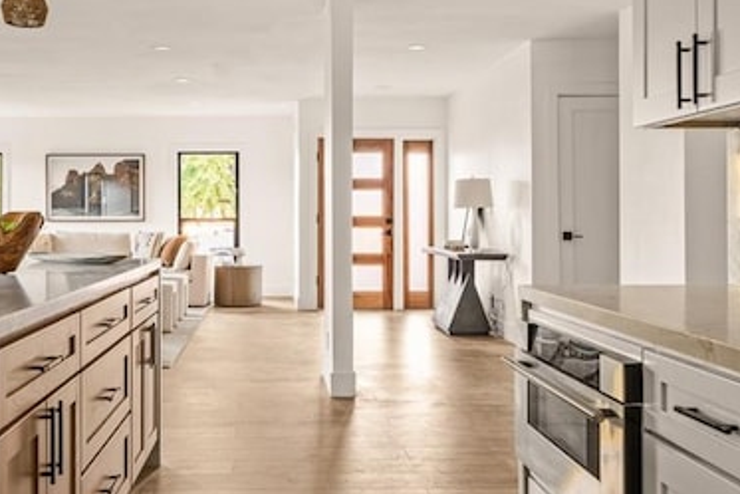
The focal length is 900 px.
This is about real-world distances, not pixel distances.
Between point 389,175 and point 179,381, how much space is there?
4.97m

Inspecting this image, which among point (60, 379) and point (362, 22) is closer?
point (60, 379)

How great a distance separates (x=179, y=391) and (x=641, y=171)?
3.19 metres

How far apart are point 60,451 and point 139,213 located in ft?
32.7

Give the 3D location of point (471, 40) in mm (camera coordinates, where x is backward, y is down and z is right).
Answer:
(-7043, -1603, 776)

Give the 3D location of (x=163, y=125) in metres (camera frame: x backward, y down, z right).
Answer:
(-11.76, -1.62, -2.76)

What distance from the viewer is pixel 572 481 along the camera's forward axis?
219 cm

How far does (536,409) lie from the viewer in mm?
2457

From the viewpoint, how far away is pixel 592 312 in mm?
2100

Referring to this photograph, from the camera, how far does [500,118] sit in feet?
26.5

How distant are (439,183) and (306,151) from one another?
1.55 meters

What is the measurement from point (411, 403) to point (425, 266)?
5121 millimetres

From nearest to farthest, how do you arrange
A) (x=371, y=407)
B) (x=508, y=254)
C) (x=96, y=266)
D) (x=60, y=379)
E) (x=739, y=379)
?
(x=739, y=379), (x=60, y=379), (x=96, y=266), (x=371, y=407), (x=508, y=254)

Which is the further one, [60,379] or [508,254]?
[508,254]

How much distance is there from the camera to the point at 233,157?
11.8 meters

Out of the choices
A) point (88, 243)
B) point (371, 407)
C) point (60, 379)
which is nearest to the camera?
point (60, 379)

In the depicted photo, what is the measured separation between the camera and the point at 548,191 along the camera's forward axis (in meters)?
7.16

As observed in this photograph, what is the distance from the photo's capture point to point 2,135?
11.6 meters

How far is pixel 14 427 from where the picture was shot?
5.66 feet

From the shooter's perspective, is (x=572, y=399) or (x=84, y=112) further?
(x=84, y=112)

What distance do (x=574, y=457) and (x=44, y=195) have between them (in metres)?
10.7

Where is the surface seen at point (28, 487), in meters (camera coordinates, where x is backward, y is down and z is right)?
(-1.85, 0.51, -0.72)

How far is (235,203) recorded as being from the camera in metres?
11.8
